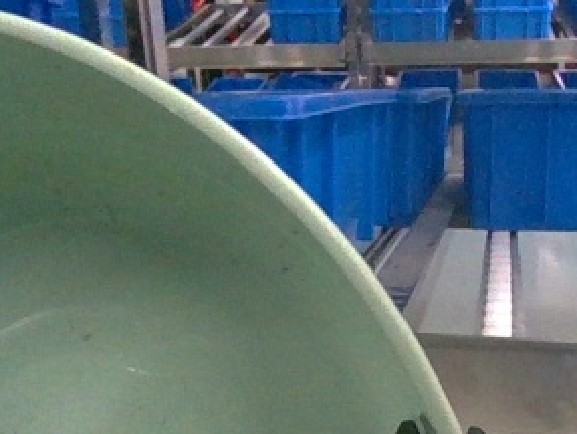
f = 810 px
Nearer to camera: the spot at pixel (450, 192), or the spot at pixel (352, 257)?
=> the spot at pixel (352, 257)
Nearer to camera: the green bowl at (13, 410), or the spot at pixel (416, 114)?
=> the green bowl at (13, 410)
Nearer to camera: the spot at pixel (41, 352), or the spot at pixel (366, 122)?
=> the spot at pixel (41, 352)
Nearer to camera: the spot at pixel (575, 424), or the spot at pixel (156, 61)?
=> the spot at pixel (575, 424)
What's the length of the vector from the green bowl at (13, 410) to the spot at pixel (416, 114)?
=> 36.5 inches
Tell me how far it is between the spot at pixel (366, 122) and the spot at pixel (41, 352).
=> 26.8 inches
